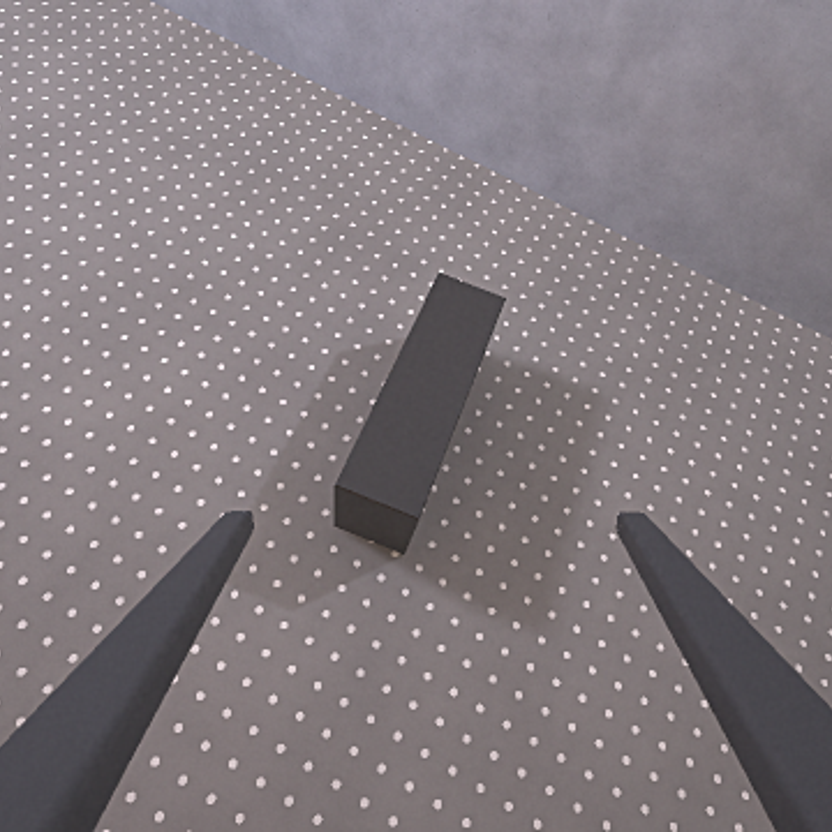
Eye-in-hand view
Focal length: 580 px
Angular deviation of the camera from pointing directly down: 29°
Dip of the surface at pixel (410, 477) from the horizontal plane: 0°
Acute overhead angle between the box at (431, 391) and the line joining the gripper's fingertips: 70°
